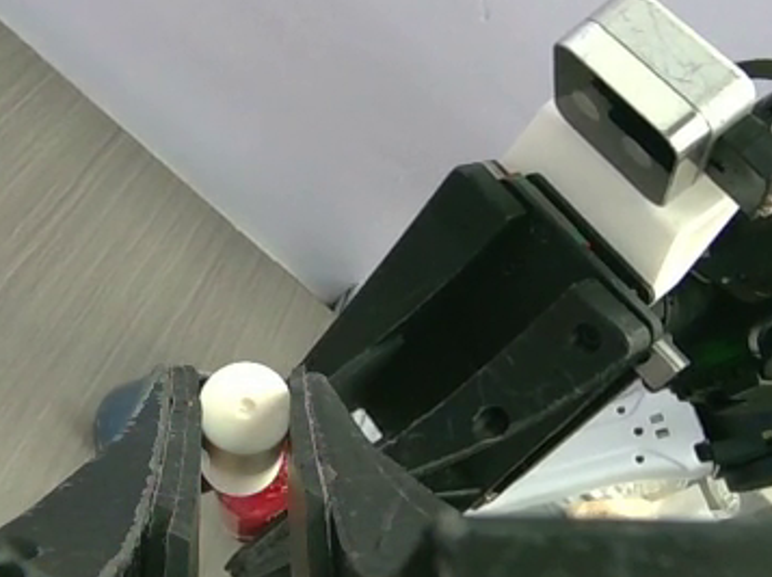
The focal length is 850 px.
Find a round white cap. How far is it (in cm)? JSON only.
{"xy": [245, 398], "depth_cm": 12.9}
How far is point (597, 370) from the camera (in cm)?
21.3
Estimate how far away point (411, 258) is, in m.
0.243
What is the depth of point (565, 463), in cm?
57.7
